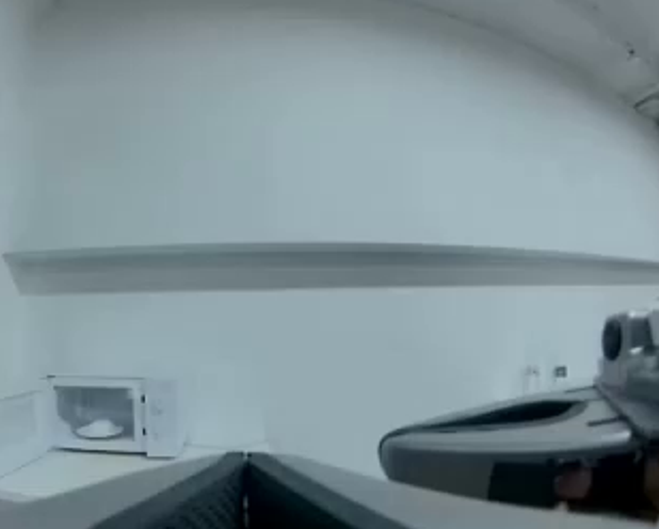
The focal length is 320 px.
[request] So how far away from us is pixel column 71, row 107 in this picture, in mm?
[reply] Looks like 1073 millimetres.
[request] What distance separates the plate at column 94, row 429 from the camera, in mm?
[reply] Roughly 779 millimetres.
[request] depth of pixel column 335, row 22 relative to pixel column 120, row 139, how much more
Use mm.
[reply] Looks like 479 millimetres.
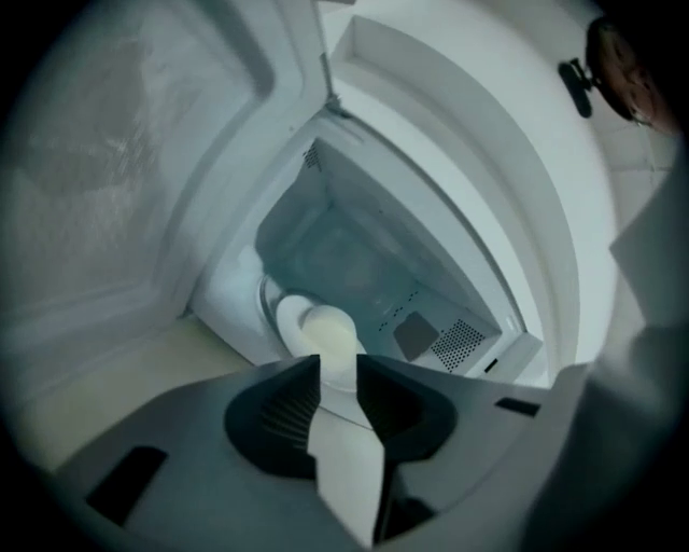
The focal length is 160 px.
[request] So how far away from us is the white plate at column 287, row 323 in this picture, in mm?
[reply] Looks like 174 millimetres.
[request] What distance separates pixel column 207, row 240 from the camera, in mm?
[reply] Roughly 116 millimetres.
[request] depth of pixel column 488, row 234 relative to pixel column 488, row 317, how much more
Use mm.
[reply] Looks like 254 millimetres.
